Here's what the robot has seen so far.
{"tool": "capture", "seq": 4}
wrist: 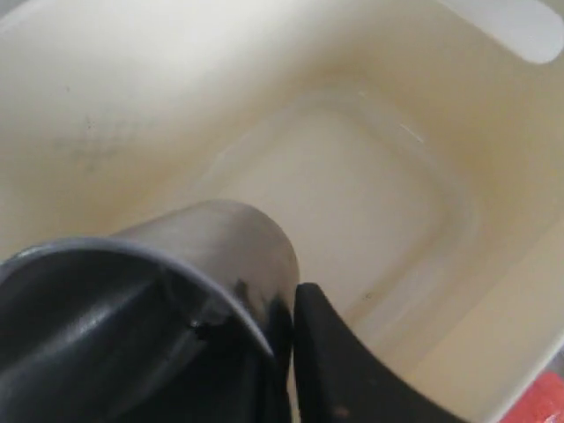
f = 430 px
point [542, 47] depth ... 0.174 m
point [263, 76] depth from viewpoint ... 0.254 m
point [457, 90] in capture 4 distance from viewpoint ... 0.223 m
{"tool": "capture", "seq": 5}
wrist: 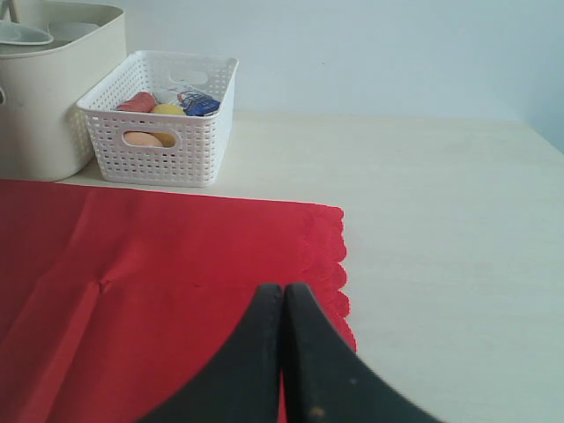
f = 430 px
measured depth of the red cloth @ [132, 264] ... 0.367 m
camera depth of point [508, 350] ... 0.329 m
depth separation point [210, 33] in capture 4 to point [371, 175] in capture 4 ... 0.059 m
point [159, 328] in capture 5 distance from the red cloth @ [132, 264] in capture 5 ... 0.074 m
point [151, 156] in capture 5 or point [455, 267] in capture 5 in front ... Point [455, 267] in capture 5
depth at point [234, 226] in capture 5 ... 0.417 m
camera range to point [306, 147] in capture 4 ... 0.273 m
